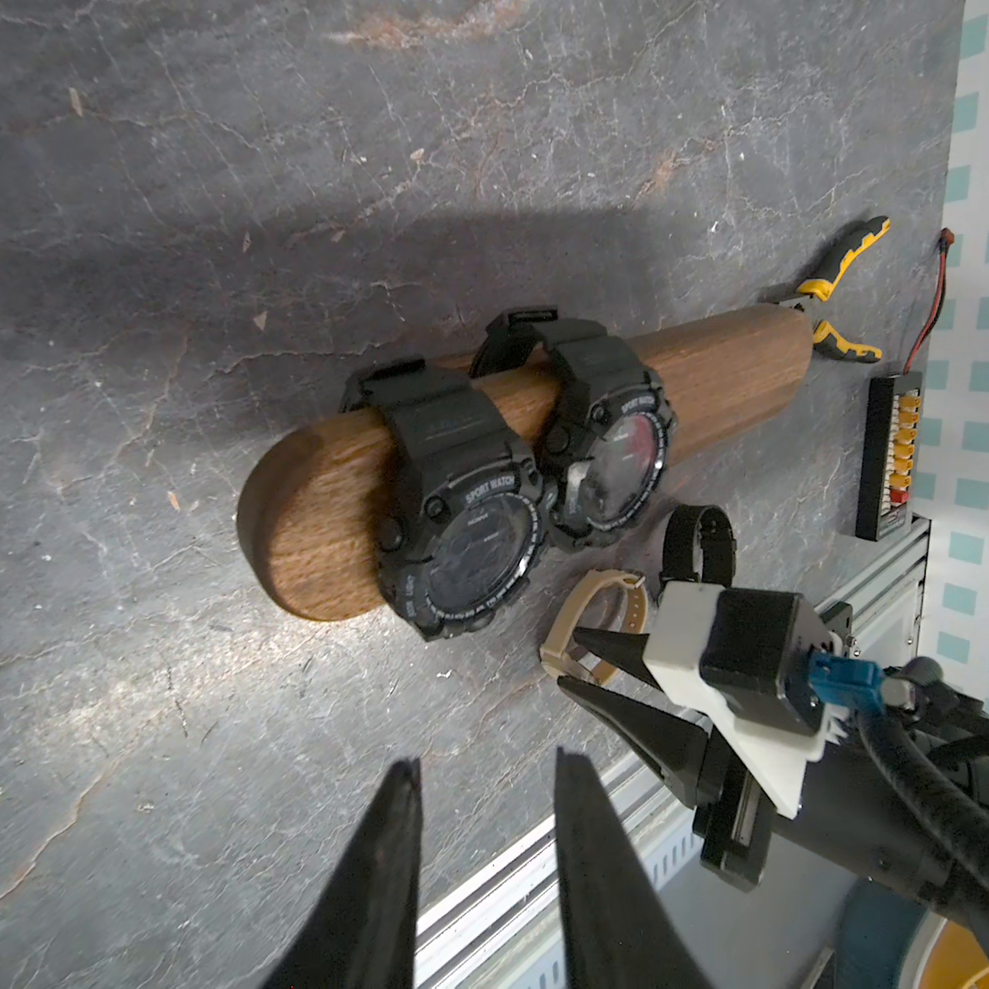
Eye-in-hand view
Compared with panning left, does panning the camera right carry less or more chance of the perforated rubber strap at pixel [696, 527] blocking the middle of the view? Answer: more
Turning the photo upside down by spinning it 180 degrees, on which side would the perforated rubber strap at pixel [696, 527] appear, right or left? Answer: left
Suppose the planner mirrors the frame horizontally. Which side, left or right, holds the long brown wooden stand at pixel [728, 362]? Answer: left
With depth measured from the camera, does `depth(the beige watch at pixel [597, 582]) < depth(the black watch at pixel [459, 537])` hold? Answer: no
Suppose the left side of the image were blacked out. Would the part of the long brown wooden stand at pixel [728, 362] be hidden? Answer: no
